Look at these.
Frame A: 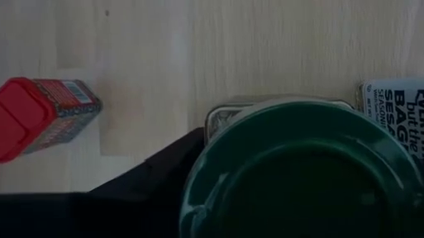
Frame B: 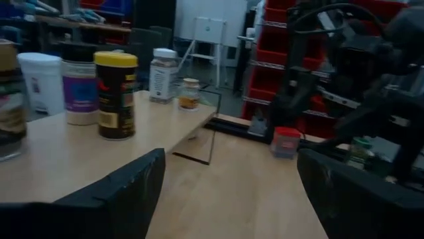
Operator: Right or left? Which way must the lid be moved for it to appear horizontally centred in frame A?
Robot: right
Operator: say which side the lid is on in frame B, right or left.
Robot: left
